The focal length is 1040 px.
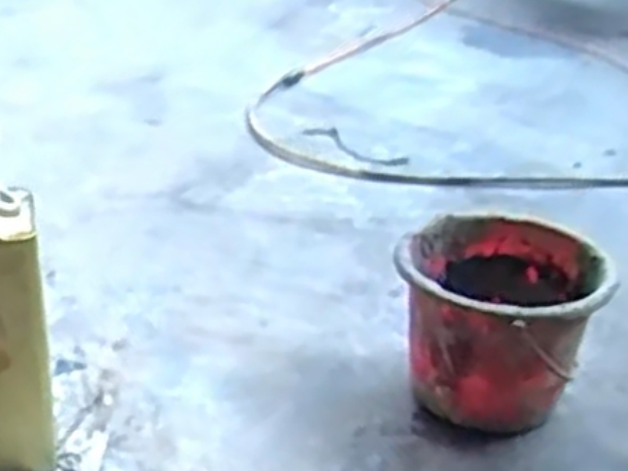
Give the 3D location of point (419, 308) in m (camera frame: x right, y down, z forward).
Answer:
(0.105, 0.074, 1.052)

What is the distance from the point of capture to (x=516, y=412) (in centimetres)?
103.8

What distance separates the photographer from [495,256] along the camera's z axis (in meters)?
1.17

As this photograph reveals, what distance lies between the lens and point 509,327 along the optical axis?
3.210 ft

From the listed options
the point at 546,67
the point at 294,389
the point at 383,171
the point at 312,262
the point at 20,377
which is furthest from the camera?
the point at 546,67

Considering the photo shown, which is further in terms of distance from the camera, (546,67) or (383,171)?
(546,67)

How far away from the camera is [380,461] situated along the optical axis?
102.0 cm

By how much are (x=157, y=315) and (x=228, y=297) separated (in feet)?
0.30

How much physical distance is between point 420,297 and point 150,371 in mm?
316

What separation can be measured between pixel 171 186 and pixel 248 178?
0.13 meters

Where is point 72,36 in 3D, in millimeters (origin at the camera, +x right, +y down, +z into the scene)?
(-510, -417, 2224)

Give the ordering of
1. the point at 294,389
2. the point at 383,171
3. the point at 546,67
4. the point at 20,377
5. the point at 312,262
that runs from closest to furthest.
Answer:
the point at 20,377, the point at 294,389, the point at 312,262, the point at 383,171, the point at 546,67

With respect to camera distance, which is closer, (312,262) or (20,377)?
(20,377)

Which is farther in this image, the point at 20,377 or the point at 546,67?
the point at 546,67

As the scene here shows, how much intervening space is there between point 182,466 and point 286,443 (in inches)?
4.36

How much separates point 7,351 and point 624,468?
60.0 centimetres

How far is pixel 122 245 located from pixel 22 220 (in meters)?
0.49

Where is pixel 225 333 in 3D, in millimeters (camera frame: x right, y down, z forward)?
(-106, 116, 1229)

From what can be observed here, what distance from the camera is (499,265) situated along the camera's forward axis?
1.17m

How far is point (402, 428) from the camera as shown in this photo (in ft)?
3.52

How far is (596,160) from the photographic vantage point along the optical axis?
1.67 m

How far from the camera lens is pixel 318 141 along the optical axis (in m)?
1.74

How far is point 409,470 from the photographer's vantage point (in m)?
1.02
